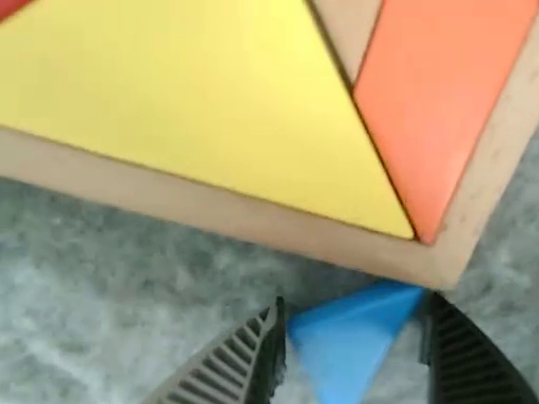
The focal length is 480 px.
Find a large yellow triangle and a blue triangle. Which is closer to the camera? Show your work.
Large yellow triangle: at (191, 95), depth ≈ 8.5 cm
Blue triangle: at (343, 360), depth ≈ 11.3 cm
Comparison: 8.5 < 11.3
Answer: large yellow triangle
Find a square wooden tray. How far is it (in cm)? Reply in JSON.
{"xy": [212, 206], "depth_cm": 9.4}
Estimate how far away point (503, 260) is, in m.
0.112
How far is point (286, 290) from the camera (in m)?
0.115
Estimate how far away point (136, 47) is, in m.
0.081
